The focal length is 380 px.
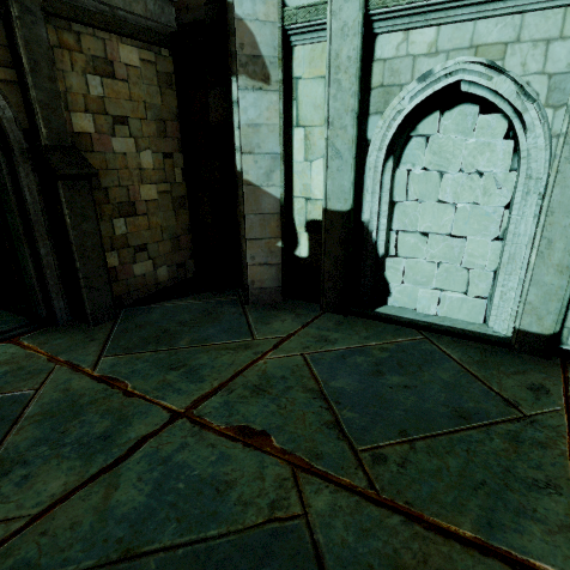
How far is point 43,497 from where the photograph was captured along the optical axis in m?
3.44

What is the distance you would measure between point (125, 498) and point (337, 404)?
2514mm

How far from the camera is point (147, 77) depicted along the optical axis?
7.80 m

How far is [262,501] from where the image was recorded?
3.33m

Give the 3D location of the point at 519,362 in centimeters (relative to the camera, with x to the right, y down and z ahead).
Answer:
(356, 119, 560)

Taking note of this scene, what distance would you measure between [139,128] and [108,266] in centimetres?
272

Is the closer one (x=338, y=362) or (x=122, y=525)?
(x=122, y=525)

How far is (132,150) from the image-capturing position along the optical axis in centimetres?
772

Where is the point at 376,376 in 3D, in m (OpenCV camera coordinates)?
(1.30, 1.31, 5.29)

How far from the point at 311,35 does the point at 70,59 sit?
391cm

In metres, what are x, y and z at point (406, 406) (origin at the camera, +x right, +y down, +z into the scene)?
(1.52, 1.53, 4.61)

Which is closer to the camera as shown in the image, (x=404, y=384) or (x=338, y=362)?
(x=404, y=384)

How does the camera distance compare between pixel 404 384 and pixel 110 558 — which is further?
pixel 404 384

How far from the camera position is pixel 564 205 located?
5.12 meters

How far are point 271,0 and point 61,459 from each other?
23.6ft

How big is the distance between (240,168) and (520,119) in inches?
177

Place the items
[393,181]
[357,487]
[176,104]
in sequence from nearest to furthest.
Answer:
[357,487], [393,181], [176,104]

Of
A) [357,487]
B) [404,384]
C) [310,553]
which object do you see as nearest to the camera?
[310,553]

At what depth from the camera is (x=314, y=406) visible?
466 centimetres

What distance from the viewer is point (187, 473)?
367cm

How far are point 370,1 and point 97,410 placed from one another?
6.80 metres

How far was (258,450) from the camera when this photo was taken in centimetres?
394

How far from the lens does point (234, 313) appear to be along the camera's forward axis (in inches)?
300
